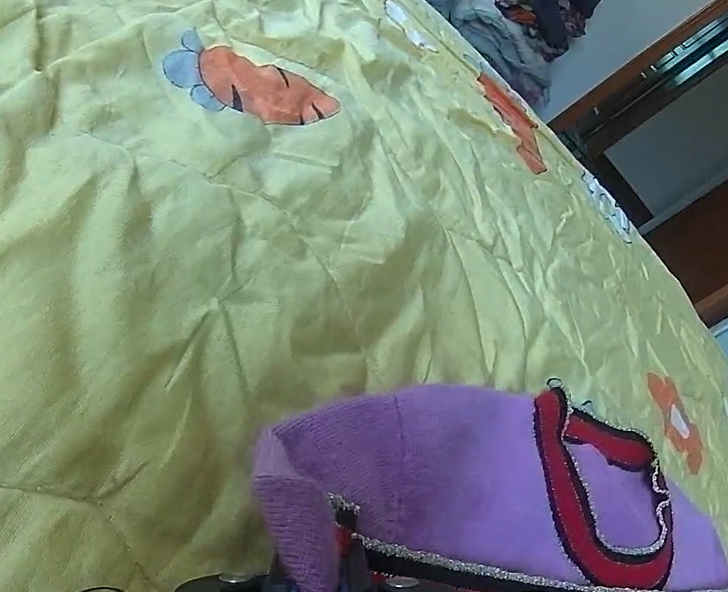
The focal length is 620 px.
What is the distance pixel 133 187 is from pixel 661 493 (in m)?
0.350

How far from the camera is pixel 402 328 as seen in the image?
0.261 metres

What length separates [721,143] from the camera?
11.708 ft

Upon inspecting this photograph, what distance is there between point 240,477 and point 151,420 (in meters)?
0.030

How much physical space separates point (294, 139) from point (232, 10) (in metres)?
0.102

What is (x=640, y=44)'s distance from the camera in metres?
2.190

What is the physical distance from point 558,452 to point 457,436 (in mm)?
79

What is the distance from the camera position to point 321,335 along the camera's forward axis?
222 millimetres

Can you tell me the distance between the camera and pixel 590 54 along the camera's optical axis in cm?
226.0

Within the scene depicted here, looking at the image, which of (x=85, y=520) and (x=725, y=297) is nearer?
(x=85, y=520)

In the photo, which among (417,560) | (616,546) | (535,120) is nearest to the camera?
(417,560)

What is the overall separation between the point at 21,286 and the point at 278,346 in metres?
0.087

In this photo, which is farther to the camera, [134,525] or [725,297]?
[725,297]

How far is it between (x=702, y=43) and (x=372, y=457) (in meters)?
4.522

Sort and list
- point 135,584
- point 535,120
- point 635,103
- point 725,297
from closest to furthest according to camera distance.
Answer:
point 135,584 < point 535,120 < point 725,297 < point 635,103

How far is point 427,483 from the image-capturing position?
20.7 cm

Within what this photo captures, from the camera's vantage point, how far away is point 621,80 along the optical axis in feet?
7.586

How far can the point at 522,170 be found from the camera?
20.94 inches

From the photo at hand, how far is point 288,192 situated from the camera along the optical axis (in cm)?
25.7

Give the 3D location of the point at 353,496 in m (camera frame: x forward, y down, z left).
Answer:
(0.181, 0.061, 0.003)

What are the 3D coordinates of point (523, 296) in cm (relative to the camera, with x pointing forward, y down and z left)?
(36.6, -0.2, -9.6)

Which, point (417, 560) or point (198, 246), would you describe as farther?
point (198, 246)

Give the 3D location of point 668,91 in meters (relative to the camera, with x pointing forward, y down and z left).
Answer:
(3.740, -1.479, -2.073)
